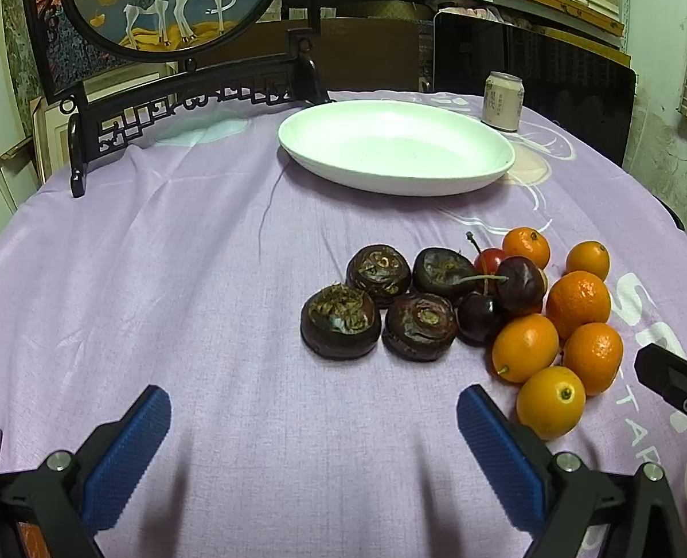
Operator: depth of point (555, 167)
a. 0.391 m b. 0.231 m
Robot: a
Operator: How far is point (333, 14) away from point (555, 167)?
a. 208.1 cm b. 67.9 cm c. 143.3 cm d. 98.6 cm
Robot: d
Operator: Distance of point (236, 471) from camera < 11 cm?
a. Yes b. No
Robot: b
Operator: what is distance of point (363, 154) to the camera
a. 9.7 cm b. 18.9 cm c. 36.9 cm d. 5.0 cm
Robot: c
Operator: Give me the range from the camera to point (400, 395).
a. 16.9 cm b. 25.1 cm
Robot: a
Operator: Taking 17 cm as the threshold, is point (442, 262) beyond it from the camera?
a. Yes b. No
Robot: a
